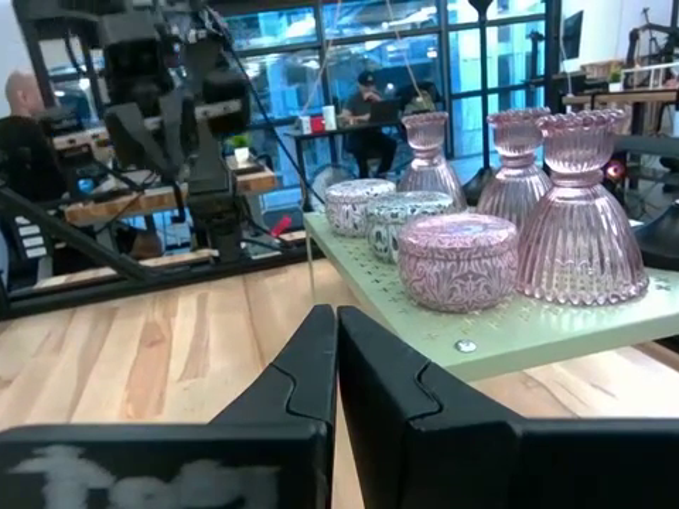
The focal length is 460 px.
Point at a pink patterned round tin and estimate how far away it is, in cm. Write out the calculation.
Location: (459, 246)
Endpoints: (399, 262), (517, 262)
Apparent span = 517 - 399 = 118 px
Actual span ≈ 6.1 cm
Depth = focal length · actual span / apparent span = 460 · 6.1 / 118 = 23.8 cm
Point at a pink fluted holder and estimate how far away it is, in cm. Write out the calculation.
Location: (580, 256)
Endpoints: (582, 112), (582, 304)
Apparent span = 304 - 112 = 192 px
Actual span ≈ 9.6 cm
Depth = focal length · actual span / apparent span = 460 · 9.6 / 192 = 23.0 cm
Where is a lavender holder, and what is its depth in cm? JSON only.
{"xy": [348, 195], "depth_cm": 39.6}
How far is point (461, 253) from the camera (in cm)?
22.6
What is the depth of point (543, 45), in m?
3.72
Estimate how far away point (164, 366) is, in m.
0.50
